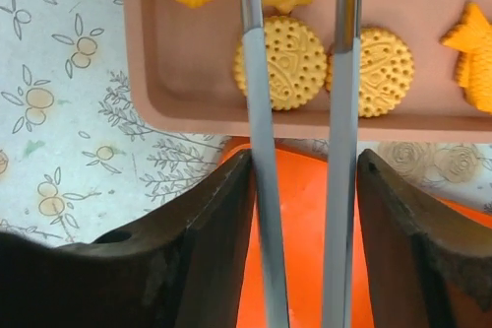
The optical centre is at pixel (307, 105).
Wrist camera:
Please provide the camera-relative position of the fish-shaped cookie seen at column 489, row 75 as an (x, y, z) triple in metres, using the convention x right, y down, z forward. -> (0.101, -0.017, 0.235)
